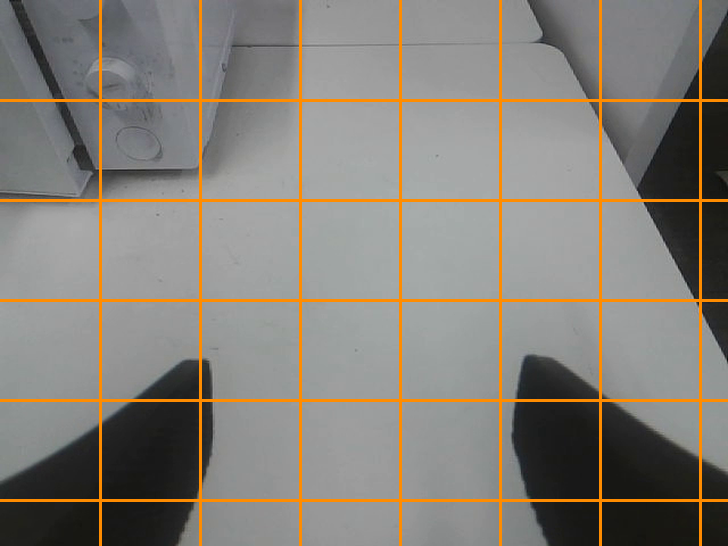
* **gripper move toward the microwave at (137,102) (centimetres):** 17.5 to the left / 1.9 up / 37.7 forward
